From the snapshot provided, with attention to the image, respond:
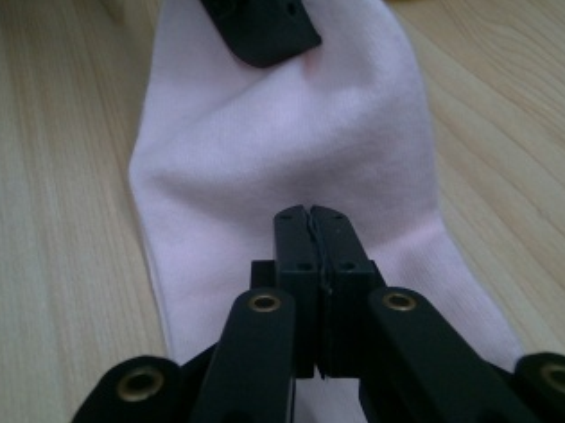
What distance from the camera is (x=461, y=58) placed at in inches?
6.28

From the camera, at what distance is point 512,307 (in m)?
0.114

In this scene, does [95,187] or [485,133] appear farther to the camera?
[485,133]

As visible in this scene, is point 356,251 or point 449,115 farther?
point 449,115

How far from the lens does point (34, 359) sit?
0.095 meters

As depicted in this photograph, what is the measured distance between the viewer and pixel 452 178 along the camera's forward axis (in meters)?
0.132

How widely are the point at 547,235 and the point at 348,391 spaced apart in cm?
8.6

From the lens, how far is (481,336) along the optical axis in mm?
96

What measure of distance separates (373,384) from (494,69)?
5.67 inches

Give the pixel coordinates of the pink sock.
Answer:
(289, 131)

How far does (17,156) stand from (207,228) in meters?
0.070

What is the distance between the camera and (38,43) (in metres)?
0.142

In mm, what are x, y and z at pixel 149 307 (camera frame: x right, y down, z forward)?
(-36, 26, 103)

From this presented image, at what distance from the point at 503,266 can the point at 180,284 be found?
9.5 cm

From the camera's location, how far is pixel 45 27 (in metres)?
0.146

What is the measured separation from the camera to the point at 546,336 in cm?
11.1

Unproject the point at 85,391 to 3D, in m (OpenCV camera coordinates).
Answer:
(-0.048, 0.044, 0.093)

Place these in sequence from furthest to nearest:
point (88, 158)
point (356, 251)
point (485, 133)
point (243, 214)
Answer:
point (485, 133) > point (88, 158) > point (243, 214) > point (356, 251)
